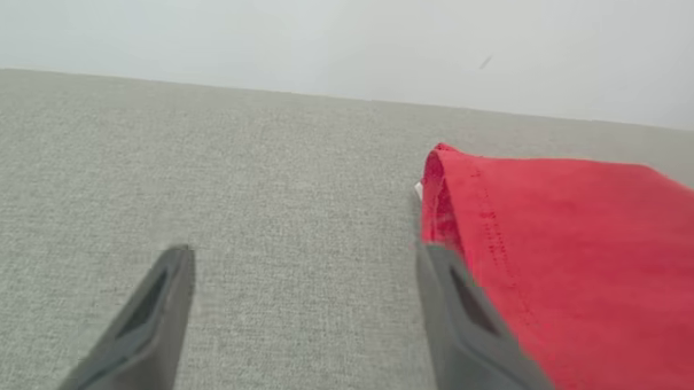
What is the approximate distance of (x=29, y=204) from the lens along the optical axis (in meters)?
0.280

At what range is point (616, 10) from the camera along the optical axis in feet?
2.123

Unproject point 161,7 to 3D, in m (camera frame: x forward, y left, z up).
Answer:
(0.600, 0.199, 0.201)

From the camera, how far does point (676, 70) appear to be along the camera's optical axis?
0.686m

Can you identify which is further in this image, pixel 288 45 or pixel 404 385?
pixel 288 45

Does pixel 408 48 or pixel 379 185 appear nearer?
pixel 379 185

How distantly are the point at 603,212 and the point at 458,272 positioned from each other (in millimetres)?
192

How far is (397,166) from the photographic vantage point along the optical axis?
36.0 cm

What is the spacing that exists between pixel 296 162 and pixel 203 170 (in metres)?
0.058

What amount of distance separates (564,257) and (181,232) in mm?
179

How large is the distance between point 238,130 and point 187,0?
28.7 centimetres

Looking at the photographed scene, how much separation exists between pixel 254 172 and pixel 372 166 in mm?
75

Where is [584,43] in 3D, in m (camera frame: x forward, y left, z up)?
(0.661, -0.265, 0.169)

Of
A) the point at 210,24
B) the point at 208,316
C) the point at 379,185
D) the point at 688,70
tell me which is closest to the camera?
the point at 208,316

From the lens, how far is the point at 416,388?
218mm

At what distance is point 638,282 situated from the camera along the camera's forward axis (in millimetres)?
236

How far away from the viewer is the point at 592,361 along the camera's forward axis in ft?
0.651

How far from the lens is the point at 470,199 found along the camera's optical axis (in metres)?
0.269

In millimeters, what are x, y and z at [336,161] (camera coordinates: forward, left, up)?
(357, 7, 21)

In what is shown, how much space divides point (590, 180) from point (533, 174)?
0.027m

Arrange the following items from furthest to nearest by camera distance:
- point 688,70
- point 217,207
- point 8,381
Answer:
point 688,70 → point 217,207 → point 8,381

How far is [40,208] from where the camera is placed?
0.278m

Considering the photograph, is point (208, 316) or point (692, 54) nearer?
point (208, 316)
